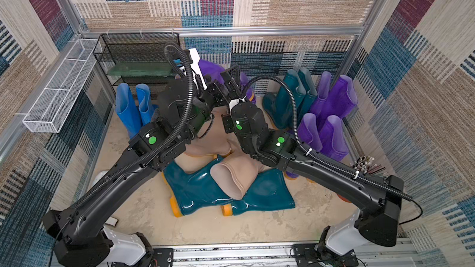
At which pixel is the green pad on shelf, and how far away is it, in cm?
(119, 69), 99.7 cm
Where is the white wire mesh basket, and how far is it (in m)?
(48, 112), 0.719 m
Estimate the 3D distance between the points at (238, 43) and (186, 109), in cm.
78.6
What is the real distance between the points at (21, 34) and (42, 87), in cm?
16.1
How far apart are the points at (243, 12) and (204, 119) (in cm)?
63.8
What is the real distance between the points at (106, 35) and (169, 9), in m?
0.288
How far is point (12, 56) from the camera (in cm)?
64.1
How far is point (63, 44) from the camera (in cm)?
86.8
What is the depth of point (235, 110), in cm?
51.6
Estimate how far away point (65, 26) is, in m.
0.880
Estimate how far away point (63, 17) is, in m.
0.871
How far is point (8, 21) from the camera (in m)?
0.628
